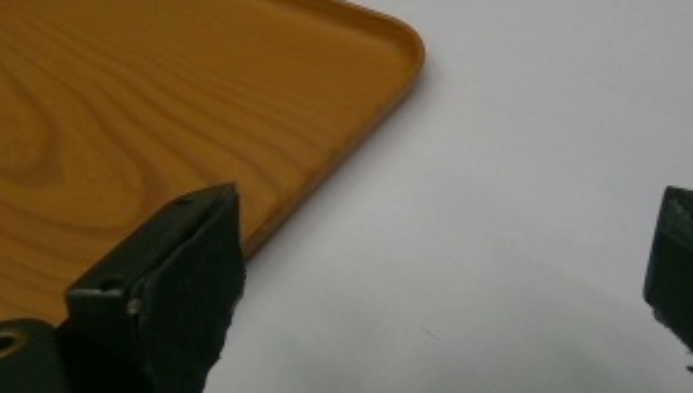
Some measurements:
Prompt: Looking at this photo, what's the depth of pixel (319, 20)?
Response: Approx. 26.6 centimeters

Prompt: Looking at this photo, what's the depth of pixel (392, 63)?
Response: Approx. 24.1 centimeters

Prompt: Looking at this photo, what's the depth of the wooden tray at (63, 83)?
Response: Approx. 25.0 centimeters

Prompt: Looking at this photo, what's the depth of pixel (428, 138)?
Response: Approx. 21.1 centimeters

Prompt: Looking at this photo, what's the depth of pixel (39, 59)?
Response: Approx. 26.4 centimeters

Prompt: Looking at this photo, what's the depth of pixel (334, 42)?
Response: Approx. 25.5 centimeters

